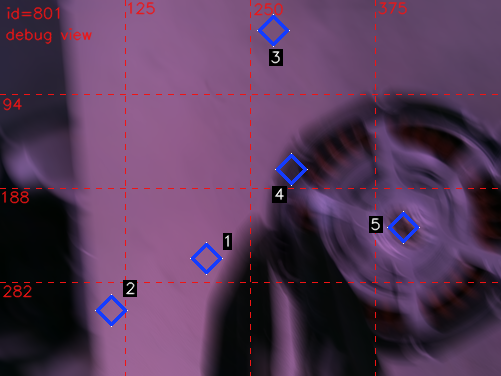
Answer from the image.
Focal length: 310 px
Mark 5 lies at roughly 9.0 cm from the camera.
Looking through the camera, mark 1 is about 18.7 cm away.
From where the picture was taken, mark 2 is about 19.7 cm away.
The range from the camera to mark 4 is 9.7 cm.
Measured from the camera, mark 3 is 19.2 cm away.
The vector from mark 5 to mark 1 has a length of 12.3 cm.
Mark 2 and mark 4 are 16.5 cm apart.
